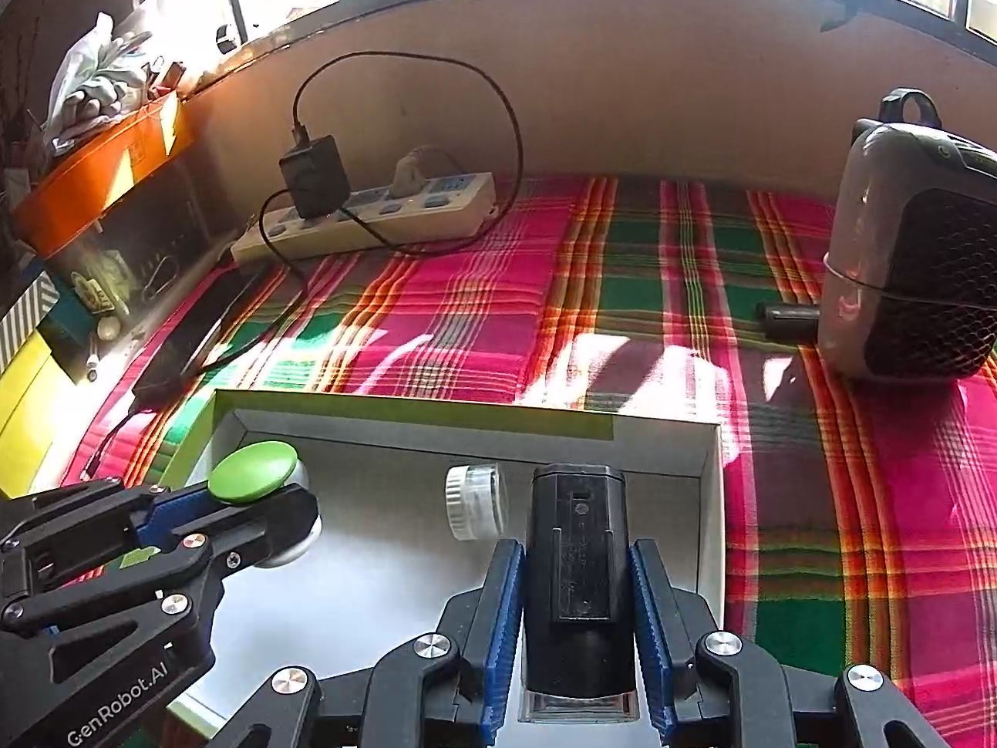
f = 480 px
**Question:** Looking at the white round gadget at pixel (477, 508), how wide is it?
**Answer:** That'd be about 21 mm.

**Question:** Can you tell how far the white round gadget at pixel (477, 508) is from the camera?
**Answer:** About 157 mm.

